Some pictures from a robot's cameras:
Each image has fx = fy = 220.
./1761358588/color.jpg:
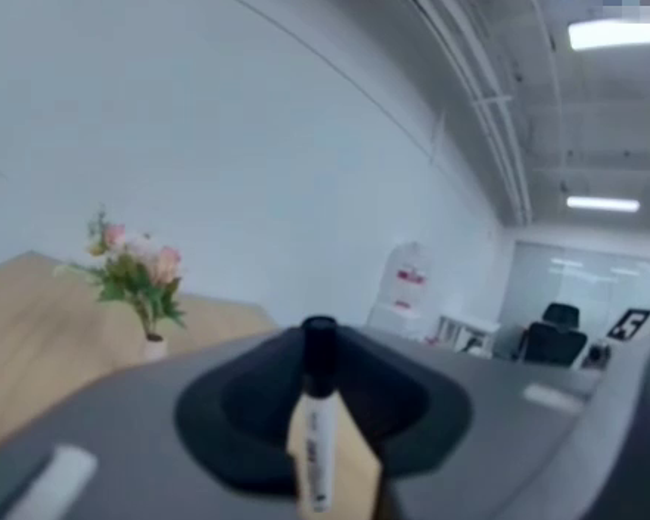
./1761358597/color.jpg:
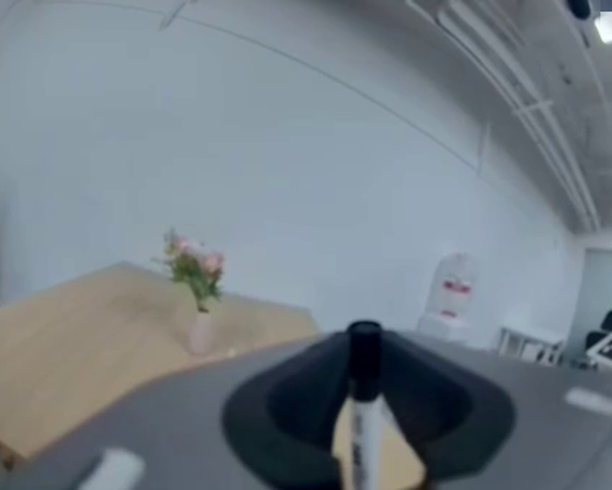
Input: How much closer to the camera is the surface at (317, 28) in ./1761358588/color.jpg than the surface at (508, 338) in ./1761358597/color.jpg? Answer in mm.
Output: 861 mm.
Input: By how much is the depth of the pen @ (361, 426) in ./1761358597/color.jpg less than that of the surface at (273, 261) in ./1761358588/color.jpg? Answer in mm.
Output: 976 mm.
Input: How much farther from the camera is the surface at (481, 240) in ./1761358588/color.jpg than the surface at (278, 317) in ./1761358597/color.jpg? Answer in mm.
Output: 2011 mm.
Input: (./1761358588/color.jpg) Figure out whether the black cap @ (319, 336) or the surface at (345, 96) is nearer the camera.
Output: The black cap @ (319, 336).
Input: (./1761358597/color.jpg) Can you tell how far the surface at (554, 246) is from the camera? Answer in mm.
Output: Approximately 2033 mm.
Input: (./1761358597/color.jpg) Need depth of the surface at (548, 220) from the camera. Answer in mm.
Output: Approximately 1938 mm.
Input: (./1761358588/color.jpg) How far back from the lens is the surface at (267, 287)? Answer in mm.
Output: Approximately 1104 mm.
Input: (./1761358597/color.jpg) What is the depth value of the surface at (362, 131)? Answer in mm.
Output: Approximately 1250 mm.
